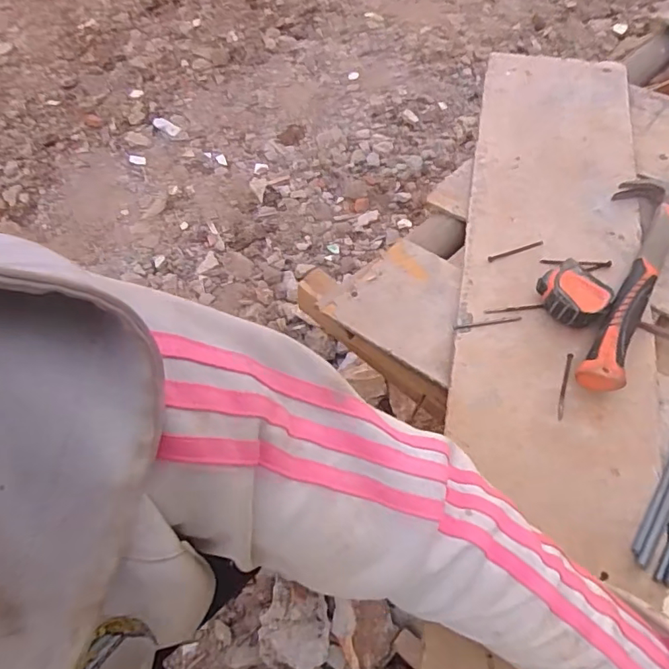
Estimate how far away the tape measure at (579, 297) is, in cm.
56.6
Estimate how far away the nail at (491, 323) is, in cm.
56.9
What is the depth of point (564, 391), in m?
0.530
